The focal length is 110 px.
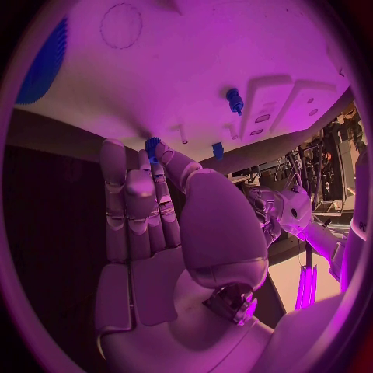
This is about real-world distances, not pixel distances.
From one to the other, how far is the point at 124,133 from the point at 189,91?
82 mm

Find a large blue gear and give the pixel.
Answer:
[43,63]

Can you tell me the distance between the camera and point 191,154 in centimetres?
21.5

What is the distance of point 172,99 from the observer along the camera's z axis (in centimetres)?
8.3

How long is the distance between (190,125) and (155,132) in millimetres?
45

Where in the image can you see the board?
(234, 47)

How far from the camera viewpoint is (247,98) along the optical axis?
0.289 feet

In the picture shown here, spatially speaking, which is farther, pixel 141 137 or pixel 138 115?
pixel 141 137

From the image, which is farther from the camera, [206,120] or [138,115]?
[206,120]

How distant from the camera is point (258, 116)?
105 mm

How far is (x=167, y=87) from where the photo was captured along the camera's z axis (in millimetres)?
70

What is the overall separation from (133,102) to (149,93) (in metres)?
0.016

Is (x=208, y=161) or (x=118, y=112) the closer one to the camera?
(x=118, y=112)

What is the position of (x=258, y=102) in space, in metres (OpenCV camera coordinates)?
(0.083, -0.074, 0.084)

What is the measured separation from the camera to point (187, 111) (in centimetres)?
10.1

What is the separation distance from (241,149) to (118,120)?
264 mm

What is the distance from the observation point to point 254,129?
13.9 cm

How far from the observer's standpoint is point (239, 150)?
249 millimetres

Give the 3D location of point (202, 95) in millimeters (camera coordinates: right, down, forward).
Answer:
(18, -69, 84)
